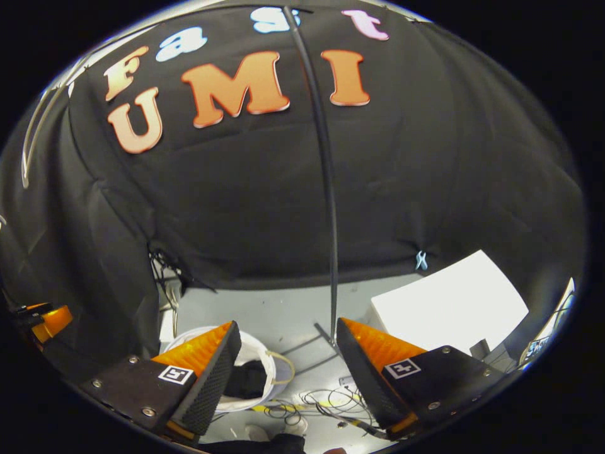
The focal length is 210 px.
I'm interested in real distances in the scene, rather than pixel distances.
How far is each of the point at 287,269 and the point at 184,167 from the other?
0.845m

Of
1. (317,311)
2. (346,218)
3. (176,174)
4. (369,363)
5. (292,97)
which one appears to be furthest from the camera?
(317,311)

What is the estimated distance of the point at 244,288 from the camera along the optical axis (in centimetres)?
126.5

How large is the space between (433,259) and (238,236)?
4.055 ft

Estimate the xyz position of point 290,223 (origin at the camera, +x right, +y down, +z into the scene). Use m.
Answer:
(-0.058, -0.019, 0.960)

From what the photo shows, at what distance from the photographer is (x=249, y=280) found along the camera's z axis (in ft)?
4.064

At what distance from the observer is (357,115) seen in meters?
0.680

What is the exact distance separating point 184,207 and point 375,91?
1070mm

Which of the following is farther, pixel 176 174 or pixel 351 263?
pixel 351 263

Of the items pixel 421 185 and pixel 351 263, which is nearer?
pixel 421 185

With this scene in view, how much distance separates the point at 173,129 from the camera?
617mm

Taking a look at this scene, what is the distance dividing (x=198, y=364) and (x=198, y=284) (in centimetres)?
142.5

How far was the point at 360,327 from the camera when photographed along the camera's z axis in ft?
0.417

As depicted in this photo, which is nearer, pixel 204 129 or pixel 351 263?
pixel 204 129

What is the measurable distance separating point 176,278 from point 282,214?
0.977m

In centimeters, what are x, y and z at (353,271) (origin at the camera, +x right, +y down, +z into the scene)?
(31.9, 30.9, 119.4)

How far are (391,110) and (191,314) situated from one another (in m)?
1.745

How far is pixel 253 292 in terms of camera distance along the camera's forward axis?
1274 mm

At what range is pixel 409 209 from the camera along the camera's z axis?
37.16 inches

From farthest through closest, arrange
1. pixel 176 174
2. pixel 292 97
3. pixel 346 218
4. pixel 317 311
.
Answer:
pixel 317 311
pixel 346 218
pixel 176 174
pixel 292 97

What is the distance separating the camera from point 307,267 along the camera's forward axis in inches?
45.48

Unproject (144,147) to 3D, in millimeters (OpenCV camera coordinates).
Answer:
(-698, -418, 628)

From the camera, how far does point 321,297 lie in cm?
121.6
